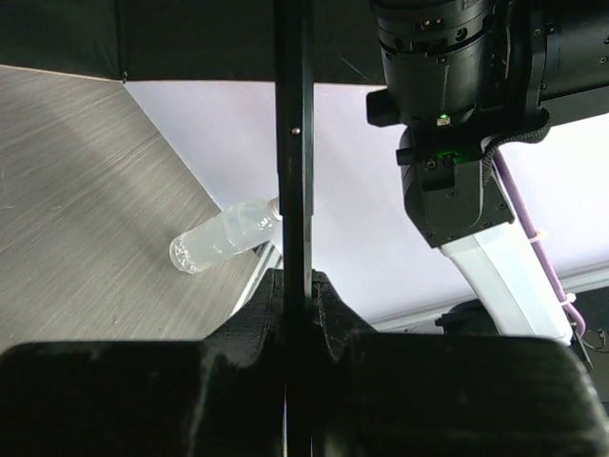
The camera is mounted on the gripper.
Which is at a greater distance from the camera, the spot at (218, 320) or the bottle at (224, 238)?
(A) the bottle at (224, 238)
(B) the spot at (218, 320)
B
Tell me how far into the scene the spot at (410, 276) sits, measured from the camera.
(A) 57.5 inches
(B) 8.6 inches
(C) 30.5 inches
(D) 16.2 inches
C
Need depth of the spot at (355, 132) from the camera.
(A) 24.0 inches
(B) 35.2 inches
A
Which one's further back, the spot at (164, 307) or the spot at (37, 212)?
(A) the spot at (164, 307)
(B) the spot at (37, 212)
A
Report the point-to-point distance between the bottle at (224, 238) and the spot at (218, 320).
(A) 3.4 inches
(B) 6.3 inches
B
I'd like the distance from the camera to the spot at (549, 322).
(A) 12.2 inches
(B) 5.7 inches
A
